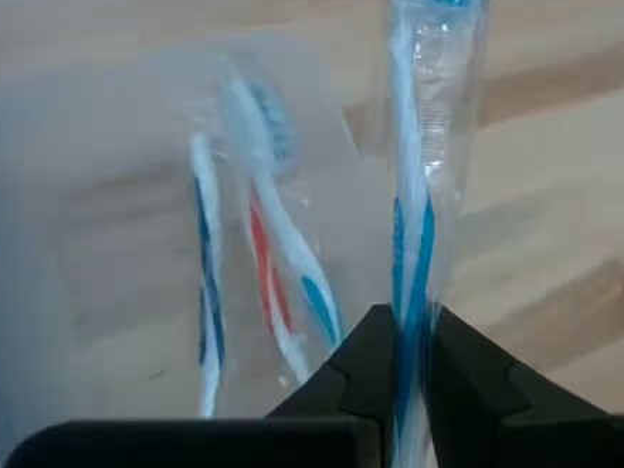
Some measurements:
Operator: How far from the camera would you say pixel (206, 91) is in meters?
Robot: Approximately 0.227 m
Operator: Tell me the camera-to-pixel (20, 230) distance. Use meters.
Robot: Approximately 0.202 m
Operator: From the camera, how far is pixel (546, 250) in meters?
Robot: Approximately 0.225 m
